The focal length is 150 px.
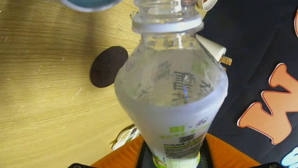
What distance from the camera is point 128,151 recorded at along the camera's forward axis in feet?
0.39

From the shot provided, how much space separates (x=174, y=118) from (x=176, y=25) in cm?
4.7

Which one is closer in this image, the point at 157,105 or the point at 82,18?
the point at 157,105

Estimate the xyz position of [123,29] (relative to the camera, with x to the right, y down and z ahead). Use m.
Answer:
(-0.049, -0.110, 0.261)

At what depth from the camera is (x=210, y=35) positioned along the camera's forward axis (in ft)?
2.00

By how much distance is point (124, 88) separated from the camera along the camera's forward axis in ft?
0.26

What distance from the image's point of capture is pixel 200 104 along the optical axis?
65mm

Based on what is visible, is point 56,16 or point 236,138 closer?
point 56,16

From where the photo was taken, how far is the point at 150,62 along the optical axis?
0.07 metres

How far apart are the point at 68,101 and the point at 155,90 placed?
241 millimetres

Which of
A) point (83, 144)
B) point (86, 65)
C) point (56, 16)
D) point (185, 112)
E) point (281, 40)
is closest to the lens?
point (185, 112)

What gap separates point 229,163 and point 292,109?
0.67 m

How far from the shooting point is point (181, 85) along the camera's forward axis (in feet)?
0.22

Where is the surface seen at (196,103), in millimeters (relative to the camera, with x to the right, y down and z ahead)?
(21, 10, 65)

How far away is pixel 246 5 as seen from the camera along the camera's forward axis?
51.0 cm

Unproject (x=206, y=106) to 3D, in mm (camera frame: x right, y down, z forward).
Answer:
(26, 12, 66)

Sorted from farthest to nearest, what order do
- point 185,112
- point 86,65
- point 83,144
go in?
point 83,144
point 86,65
point 185,112

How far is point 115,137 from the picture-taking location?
0.50 meters

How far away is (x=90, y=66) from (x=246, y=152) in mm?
751

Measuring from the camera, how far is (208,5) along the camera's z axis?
0.44 meters

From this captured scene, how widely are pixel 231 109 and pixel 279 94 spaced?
0.23 m

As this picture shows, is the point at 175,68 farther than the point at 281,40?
No

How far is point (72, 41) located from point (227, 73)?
0.59 metres
